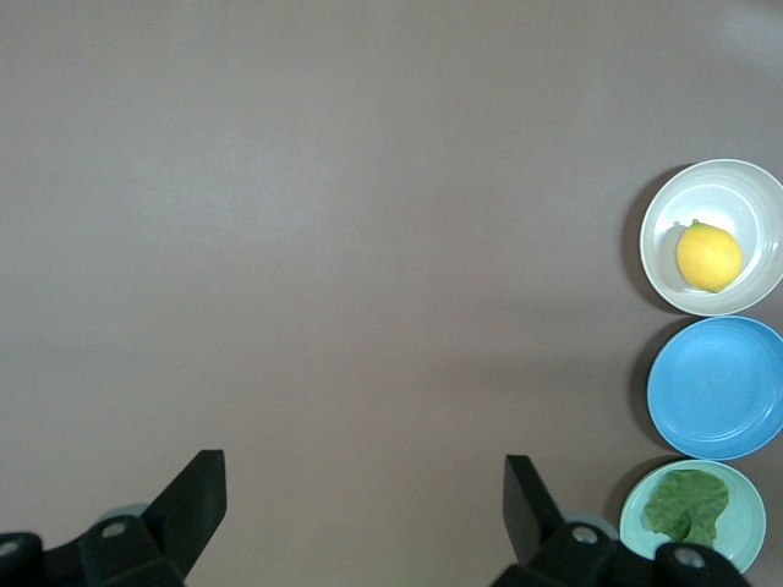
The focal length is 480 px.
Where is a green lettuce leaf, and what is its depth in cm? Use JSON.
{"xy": [683, 508], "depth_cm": 65.7}
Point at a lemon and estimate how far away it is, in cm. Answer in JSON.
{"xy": [707, 250], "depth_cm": 55.7}
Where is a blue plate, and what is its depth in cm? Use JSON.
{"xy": [716, 376], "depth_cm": 63.8}
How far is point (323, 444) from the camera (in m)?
0.661
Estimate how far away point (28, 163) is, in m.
0.614
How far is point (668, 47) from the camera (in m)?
0.593
